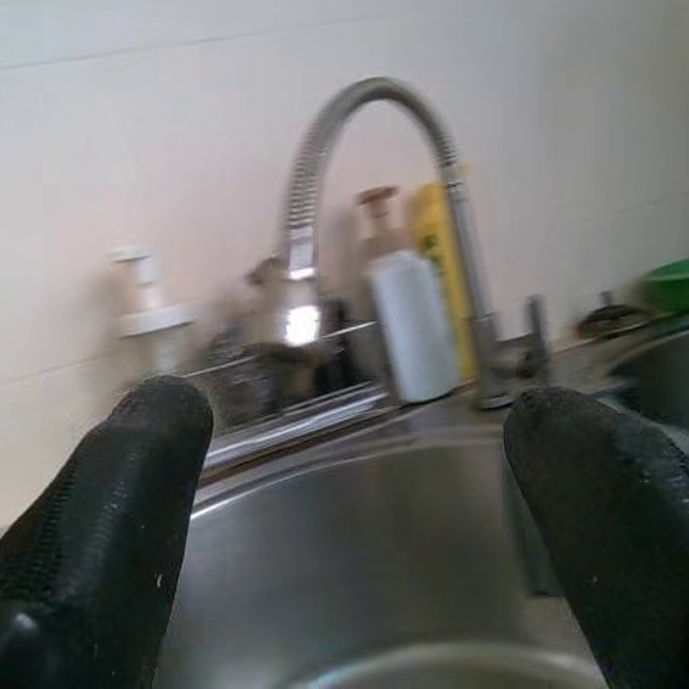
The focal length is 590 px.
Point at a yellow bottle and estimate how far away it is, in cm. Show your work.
Pixel: (431, 223)
Endpoints: (422, 187), (466, 379)
Size in pixels = sqrt((466 - 422)^2 + (379 - 187)^2) = 197 px
Actual size: about 18.2 cm
Distance from the camera = focal length * actual size / size in pixels = 590 * 18.2 / 197 = 54.5 cm
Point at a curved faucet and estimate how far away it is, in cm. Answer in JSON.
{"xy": [300, 207], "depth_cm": 29.4}
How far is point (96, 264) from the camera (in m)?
0.473
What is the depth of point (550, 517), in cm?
8.7
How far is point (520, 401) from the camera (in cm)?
10.4
